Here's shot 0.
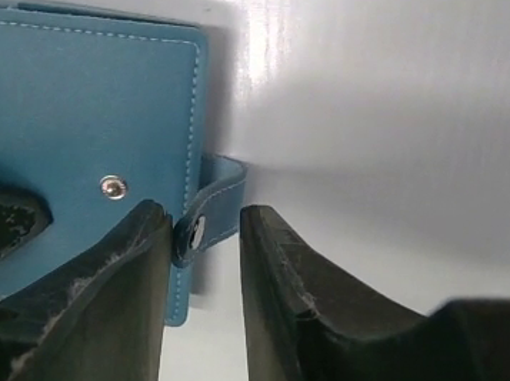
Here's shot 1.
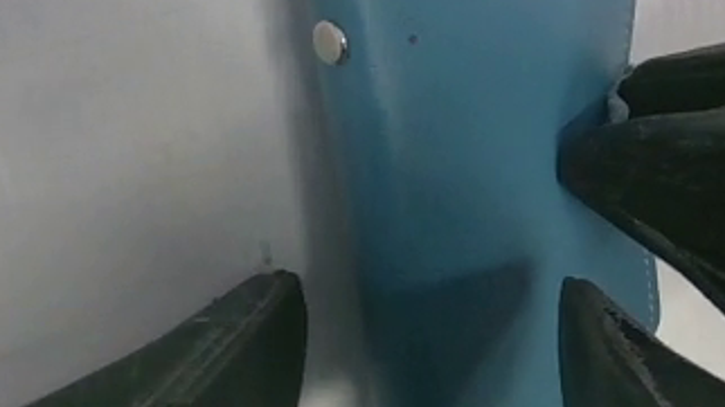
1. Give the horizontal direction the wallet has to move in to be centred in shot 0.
right
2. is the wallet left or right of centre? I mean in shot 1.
right
